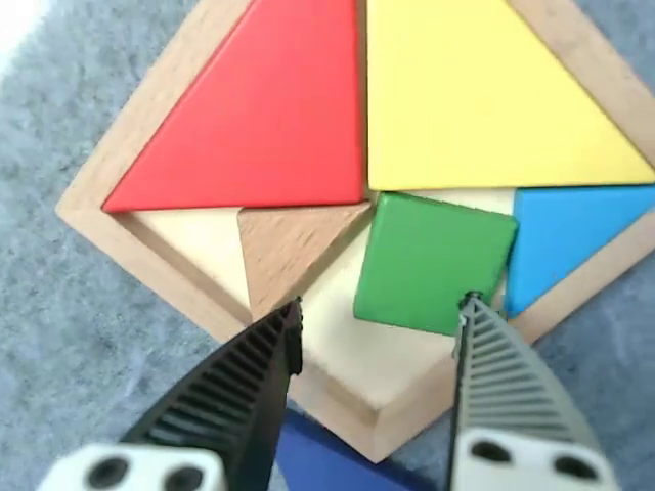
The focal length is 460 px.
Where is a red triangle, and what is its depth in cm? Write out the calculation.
Location: (266, 113)
Opposite edges: (229, 36), (234, 205)
Apparent size = √((234 − 229)² + (205 − 36)²) = 169 px
True size ≈ 4.4 cm
Depth = focal length × true size / apparent size = 460 × 4.4 / 169 = 12.0 cm
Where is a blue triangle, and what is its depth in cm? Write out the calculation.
Location: (567, 240)
Opposite edges: (533, 189), (588, 258)
Apparent size = √((588 − 533)² + (258 − 189)²) = 88 px
True size ≈ 2.5 cm
Depth = focal length × true size / apparent size = 460 × 2.5 / 88 = 13.1 cm
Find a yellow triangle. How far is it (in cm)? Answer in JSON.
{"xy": [481, 91], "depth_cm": 11.8}
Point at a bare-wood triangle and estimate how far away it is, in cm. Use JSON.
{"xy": [292, 246], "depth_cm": 13.7}
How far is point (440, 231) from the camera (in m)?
0.131
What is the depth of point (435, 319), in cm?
14.0
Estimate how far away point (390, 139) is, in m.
0.123
